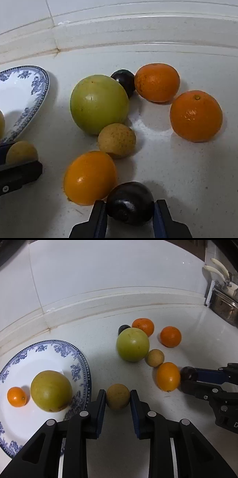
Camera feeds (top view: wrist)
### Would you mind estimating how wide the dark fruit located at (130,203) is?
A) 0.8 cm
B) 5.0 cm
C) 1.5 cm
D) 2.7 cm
D

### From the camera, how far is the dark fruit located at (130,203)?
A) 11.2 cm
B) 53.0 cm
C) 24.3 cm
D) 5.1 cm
A

